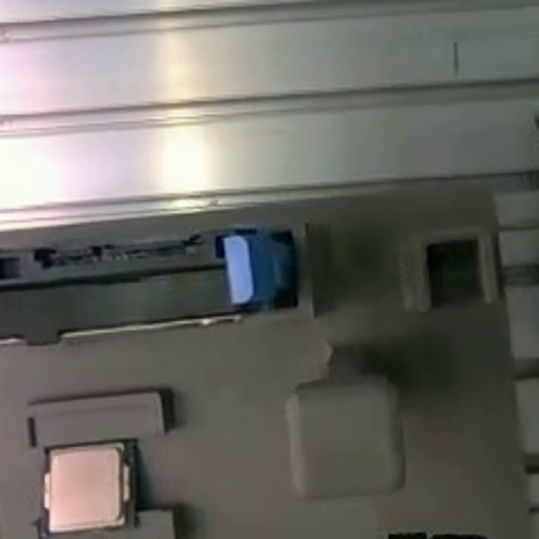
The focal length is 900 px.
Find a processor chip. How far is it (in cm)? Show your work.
Position in the image: (88, 479)
Opposite edges: (87, 445), (87, 531)
Size in pixels = 531 − 445 = 86 px
Actual size ≈ 3.3 cm
Depth = focal length × actual size ÷ size in pixels = 900 × 3.3 ÷ 86 = 34.5 cm
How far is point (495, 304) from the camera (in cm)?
37.4
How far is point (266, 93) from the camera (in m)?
0.382
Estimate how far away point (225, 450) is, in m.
0.366
